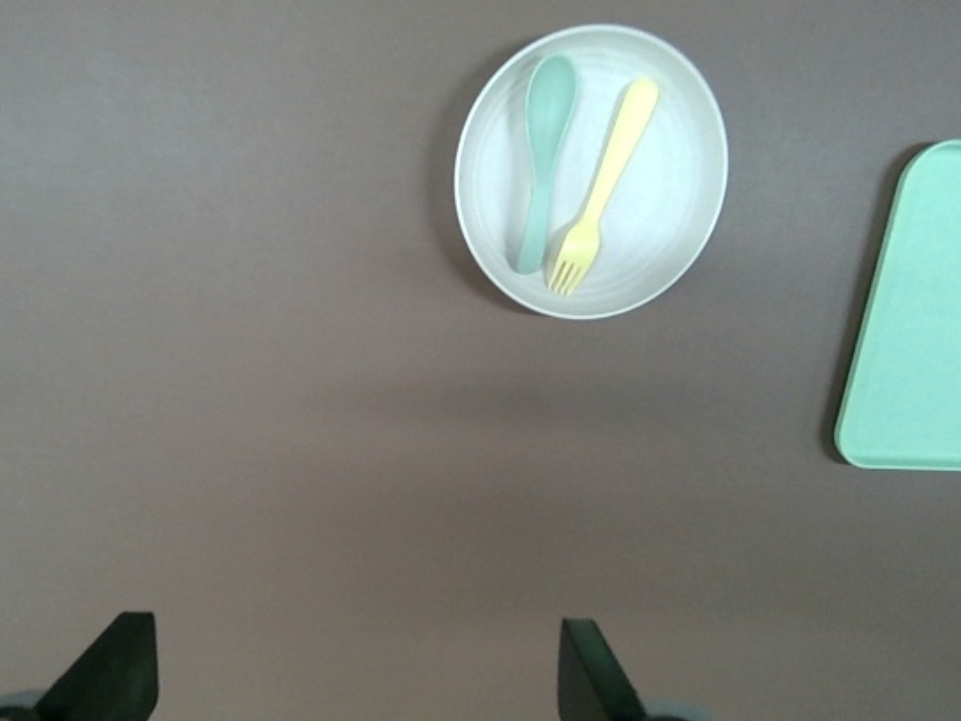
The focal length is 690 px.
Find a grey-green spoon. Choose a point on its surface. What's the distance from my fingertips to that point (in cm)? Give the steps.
Where the fingertips would meet: pixel (359, 657), depth ~ 16.4 cm
Grey-green spoon: pixel (551, 96), depth ~ 47.0 cm
Forward = object depth - fingertip depth = 47.0 - 16.4 = 30.6 cm
Right of the fingertips ~ 11.3 cm
Down from the fingertips ~ -27.2 cm
Straight-line distance = sqrt(forward**2 + right**2 + down**2) = sqrt(30.6**2 + 11.3**2 + (-27.2)**2) = 42.5 cm
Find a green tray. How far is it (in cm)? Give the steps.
Location: (900, 416)
Edges: (898, 187), (898, 468)
Apparent size = 468 - 187 = 281 px
Physical size ~ 23.8 cm
Distance from the camera = focal length * physical size / apparent size = 690 * 23.8 / 281 = 58.4 cm
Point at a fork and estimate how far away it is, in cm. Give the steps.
Location: (582, 240)
Edges: (562, 292), (647, 78)
Apparent size = sqrt((647 - 562)**2 + (292 - 78)**2) = 230 px
Physical size ~ 16.1 cm
Distance from the camera = focal length * physical size / apparent size = 690 * 16.1 / 230 = 48.3 cm
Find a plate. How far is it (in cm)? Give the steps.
Location: (662, 215)
Edges: (590, 25), (590, 318)
Apparent size = 318 - 25 = 293 px
Physical size ~ 20.1 cm
Distance from the camera = focal length * physical size / apparent size = 690 * 20.1 / 293 = 47.3 cm
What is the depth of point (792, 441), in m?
0.579
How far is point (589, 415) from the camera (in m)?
0.554
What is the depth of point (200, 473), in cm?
53.4
